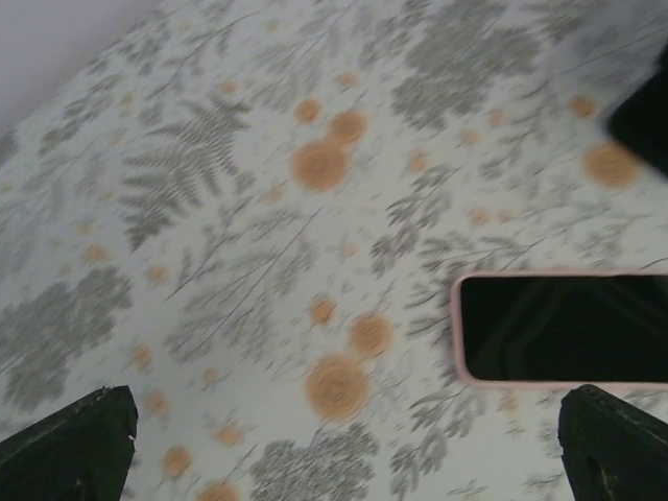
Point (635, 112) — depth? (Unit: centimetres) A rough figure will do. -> Estimated at 34 cm.
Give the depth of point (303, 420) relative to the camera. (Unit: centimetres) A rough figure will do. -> Estimated at 30 cm.
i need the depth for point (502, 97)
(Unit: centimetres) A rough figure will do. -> It's 37 cm away.
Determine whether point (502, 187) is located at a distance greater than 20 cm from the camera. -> yes
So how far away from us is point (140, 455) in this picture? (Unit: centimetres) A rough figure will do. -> The depth is 30 cm.
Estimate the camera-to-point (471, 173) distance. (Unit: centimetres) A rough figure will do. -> It's roughly 35 cm from the lens.
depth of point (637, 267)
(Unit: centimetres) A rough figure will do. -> Roughly 30 cm from the viewpoint.
